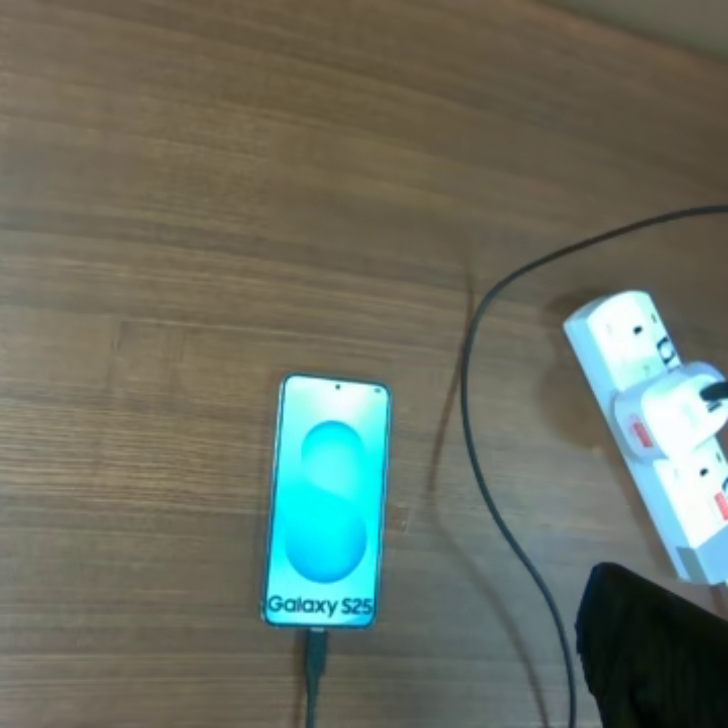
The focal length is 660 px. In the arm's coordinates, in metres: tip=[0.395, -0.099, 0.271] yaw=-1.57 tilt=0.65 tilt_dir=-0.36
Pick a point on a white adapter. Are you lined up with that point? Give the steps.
White adapter: pixel (662, 421)
Spot straight below the gripper: (135, 494)
Offset right in the picture ≈ 0.317 m
Offset up in the picture ≈ 0.047 m
Picture right, in the arm's axes = (cos(yaw), sin(yaw)) = (cos(-1.57), sin(-1.57)) = (0.001, -1.000)
Picture up, in the arm's axes = (-sin(yaw), cos(yaw)) = (1.000, 0.001)
Move = offset right * picture right + offset up * picture up = 0.317 * (0.001, -1.000) + 0.047 * (1.000, 0.001) = (0.047, -0.317) m
Target = tip + move = (0.395, -0.099) + (0.047, -0.317) = (0.442, -0.416) m
Distance to move = sqrt(0.047^2 + (-0.317)^2) = 0.320 m
Lined up (within 0.02 m)? 0.320 >= 0.02, so no
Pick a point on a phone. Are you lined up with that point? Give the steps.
Phone: pixel (334, 411)
Spot straight below the gripper: (135, 494)
Offset right in the picture ≈ 0.116 m
Offset up in the picture ≈ 0.050 m
Picture right, in the arm's axes = (cos(yaw), sin(yaw)) = (cos(-1.57), sin(-1.57)) = (0.001, -1.000)
Picture up, in the arm's axes = (-sin(yaw), cos(yaw)) = (1.000, 0.001)
Move = offset right * picture right + offset up * picture up = 0.116 * (0.001, -1.000) + 0.050 * (1.000, 0.001) = (0.050, -0.116) m
Target = tip + move = (0.395, -0.099) + (0.050, -0.116) = (0.445, -0.215) m
Distance to move = sqrt(0.050^2 + (-0.116)^2) = 0.126 m
Lined up (within 0.02 m)? 0.126 >= 0.02, so no
